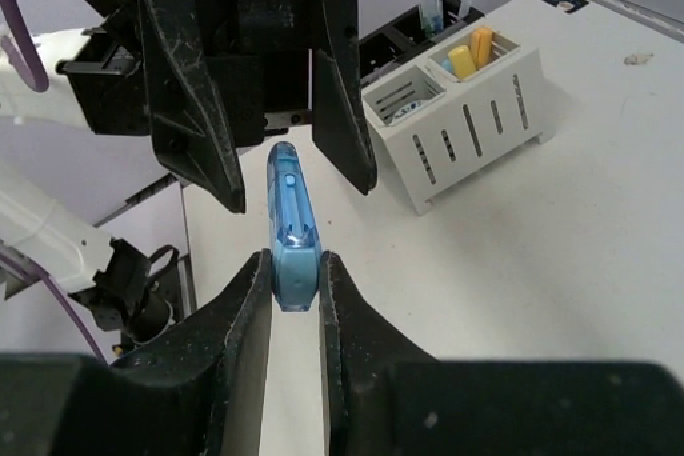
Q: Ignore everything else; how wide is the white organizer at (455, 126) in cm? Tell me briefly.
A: The white organizer at (455, 126) is roughly 18.7 centimetres across.
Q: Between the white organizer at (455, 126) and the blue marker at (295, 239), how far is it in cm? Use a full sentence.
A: The Euclidean distance from the blue marker at (295, 239) to the white organizer at (455, 126) measures 46.6 centimetres.
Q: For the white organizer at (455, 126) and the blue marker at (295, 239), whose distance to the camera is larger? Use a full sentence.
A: Comparing the white organizer at (455, 126) with the blue marker at (295, 239), the object at greater depth is the white organizer.
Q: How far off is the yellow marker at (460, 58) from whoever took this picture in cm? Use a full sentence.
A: The distance between the lens and the yellow marker at (460, 58) is 57.7 centimetres.
